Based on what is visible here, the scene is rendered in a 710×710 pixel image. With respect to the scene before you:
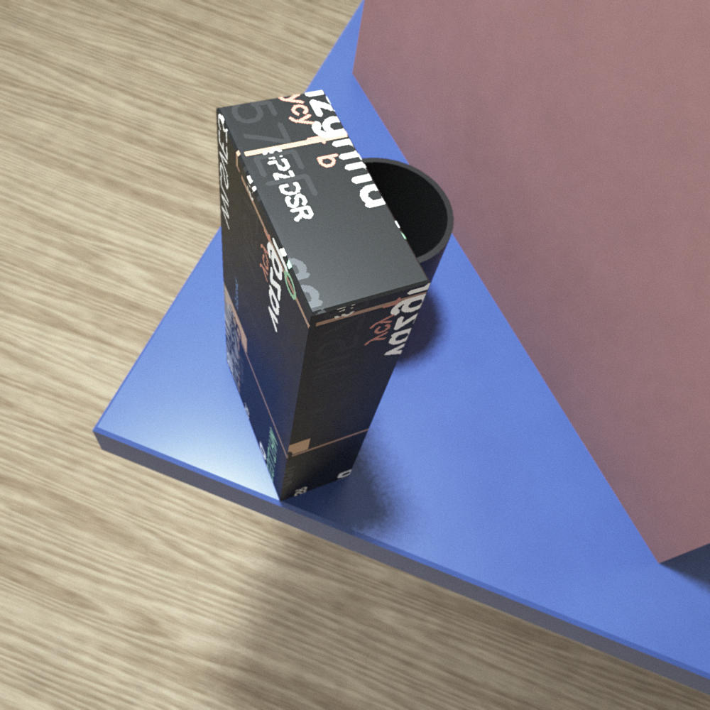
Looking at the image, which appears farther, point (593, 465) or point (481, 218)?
point (481, 218)

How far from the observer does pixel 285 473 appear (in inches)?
11.29

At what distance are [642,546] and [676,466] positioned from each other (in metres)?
0.059

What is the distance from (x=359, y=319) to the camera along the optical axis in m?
0.191

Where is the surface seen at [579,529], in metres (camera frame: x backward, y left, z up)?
(-0.339, -0.115, -0.089)

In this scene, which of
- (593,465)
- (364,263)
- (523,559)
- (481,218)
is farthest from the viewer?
(481,218)

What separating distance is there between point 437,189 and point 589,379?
0.411 ft

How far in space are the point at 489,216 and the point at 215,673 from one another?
3.314ft

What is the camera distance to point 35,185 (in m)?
1.557

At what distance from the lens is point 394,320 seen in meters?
0.200

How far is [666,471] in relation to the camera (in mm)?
311

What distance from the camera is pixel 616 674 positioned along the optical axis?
121.1 centimetres

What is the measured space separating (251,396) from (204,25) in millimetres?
1928

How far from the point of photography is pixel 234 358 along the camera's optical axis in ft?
1.069

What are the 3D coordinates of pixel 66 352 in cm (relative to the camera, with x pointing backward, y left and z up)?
(-136.2, 59.4, 0.5)

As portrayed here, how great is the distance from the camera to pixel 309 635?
1167 mm

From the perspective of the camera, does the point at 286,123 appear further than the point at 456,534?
No

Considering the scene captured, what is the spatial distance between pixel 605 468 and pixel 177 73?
5.875 feet

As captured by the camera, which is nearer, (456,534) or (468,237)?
(456,534)

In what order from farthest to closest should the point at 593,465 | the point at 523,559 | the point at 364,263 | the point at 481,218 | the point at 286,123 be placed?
1. the point at 481,218
2. the point at 593,465
3. the point at 523,559
4. the point at 286,123
5. the point at 364,263

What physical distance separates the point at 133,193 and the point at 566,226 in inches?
57.19

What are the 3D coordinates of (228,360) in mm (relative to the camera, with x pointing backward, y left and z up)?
(-348, 67, -3)

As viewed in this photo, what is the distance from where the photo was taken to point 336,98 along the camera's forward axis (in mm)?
470
